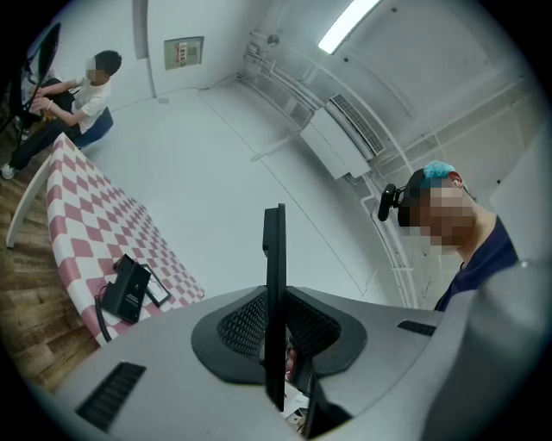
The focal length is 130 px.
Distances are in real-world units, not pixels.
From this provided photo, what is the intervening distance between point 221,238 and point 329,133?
1.747 metres

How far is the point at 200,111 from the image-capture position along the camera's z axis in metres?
1.404

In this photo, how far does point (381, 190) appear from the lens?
4.667 feet

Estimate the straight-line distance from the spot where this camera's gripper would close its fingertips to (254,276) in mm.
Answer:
1177

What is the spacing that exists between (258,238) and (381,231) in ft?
5.398

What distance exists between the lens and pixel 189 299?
632 mm

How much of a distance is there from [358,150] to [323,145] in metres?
0.455

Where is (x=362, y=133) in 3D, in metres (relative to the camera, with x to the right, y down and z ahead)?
(0.996, -1.011, 1.157)

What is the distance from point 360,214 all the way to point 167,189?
2676 mm

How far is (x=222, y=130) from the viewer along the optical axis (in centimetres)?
145.9

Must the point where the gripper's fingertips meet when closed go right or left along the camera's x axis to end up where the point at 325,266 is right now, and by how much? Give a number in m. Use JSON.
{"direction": "right", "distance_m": 0.598}

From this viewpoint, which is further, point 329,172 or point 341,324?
point 329,172

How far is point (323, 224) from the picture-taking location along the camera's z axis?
1.625 metres

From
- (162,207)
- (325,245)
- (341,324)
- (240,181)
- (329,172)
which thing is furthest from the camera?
(329,172)

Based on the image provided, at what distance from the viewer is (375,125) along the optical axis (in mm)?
1177

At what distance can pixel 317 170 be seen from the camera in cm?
186.5

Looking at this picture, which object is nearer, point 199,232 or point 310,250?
point 199,232

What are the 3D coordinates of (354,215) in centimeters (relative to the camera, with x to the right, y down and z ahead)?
(128.2, -8.7, 191.3)

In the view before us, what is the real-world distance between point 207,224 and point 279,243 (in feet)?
3.956

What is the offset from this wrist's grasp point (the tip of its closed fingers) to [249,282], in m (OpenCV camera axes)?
(-0.250, 0.519, 1.030)

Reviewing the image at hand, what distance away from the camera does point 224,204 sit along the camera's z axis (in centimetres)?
124.7

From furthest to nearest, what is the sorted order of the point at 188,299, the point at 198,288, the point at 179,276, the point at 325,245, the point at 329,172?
1. the point at 329,172
2. the point at 325,245
3. the point at 198,288
4. the point at 179,276
5. the point at 188,299

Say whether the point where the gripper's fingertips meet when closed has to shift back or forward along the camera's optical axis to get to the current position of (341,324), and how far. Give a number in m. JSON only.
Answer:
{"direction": "back", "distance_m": 0.058}

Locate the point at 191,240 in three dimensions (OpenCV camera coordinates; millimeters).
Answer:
(-756, 178, 1054)

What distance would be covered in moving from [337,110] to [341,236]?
162.1cm

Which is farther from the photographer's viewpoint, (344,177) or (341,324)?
(344,177)

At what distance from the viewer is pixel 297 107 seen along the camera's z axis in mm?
1763
